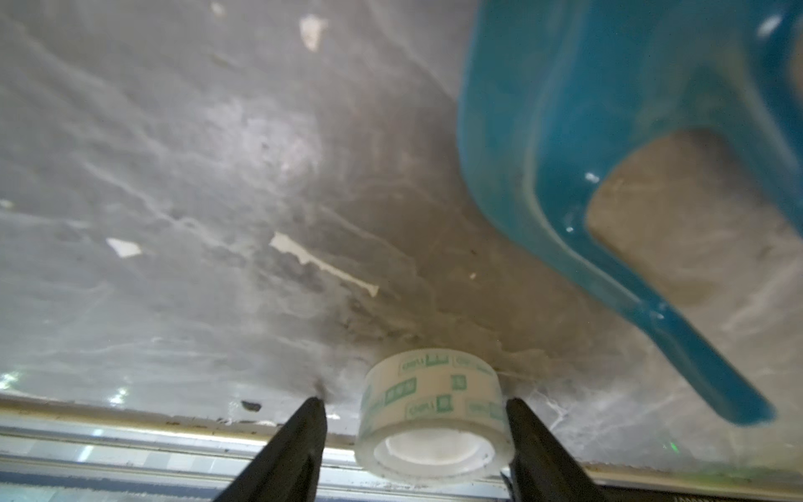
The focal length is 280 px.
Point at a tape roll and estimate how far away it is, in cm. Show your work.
Location: (453, 424)
Endpoints: (360, 425), (504, 408)
Size in pixels = sqrt((504 - 360)^2 + (425 - 408)^2) = 145 px
True size ≈ 4.1 cm
Depth = focal length * true size / size in pixels = 280 * 4.1 / 145 = 7.9 cm
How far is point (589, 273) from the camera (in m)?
0.064
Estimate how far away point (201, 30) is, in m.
0.041
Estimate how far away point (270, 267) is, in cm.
6.6
